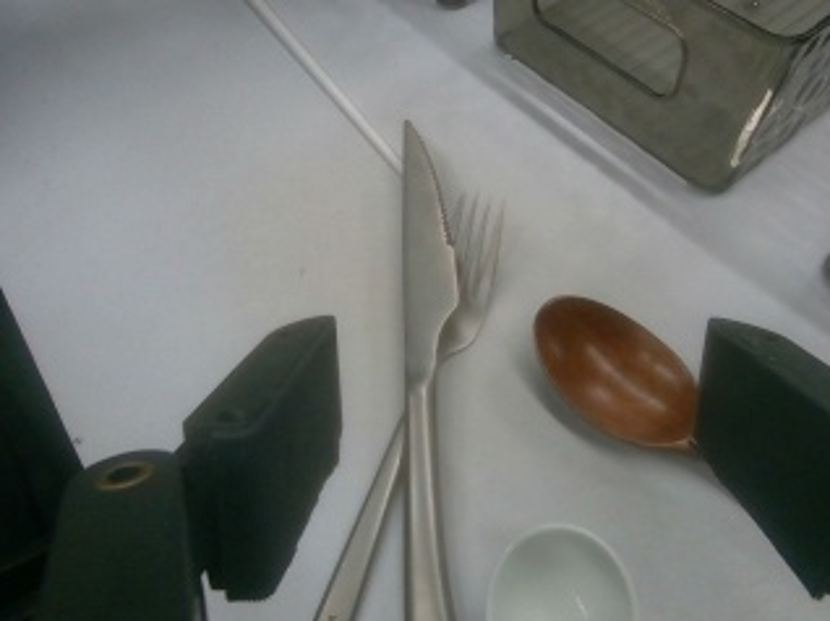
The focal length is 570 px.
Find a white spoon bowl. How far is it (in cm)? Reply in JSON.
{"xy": [565, 580], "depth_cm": 16.3}
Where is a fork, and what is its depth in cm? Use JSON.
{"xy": [476, 246], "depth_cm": 24.0}
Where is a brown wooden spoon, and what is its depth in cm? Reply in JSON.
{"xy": [612, 374], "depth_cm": 19.0}
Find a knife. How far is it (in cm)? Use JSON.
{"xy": [426, 262], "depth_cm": 21.7}
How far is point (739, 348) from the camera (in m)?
0.09
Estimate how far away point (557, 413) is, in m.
0.20
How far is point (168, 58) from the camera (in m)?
0.31
